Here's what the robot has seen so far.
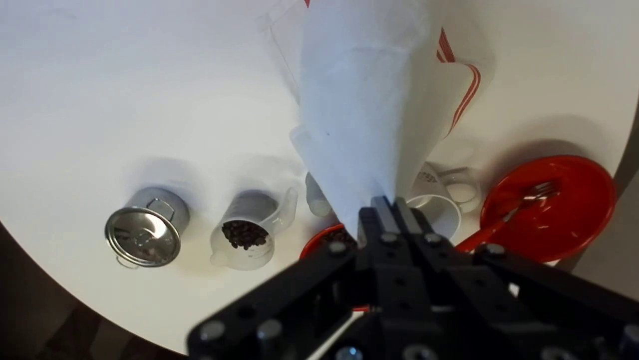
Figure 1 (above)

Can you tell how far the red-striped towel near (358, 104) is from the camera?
About 0.172 m.
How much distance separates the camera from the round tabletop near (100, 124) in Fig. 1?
About 0.482 m.
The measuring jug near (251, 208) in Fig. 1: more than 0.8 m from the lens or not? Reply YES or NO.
NO.
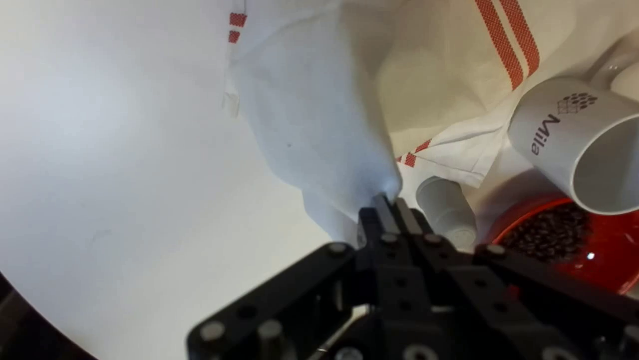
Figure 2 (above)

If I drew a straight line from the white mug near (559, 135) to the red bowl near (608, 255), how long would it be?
About 0.178 m.
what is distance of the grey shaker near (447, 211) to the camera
About 0.334 m.
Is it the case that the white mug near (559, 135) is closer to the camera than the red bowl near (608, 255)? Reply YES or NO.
YES.
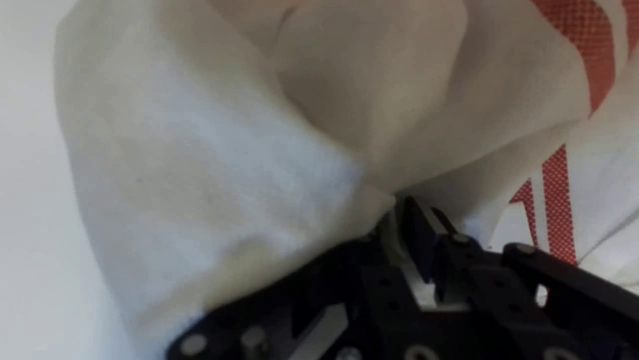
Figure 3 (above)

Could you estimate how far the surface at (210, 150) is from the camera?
About 0.106 m.
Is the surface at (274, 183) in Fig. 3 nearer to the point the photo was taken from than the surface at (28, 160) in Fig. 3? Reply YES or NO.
YES.
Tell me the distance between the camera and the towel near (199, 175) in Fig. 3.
About 0.106 m.
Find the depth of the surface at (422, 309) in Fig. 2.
About 0.089 m.
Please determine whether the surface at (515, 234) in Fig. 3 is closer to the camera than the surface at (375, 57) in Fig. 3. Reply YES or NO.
NO.
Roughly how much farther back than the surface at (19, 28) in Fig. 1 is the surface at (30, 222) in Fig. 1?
About 0.136 m.
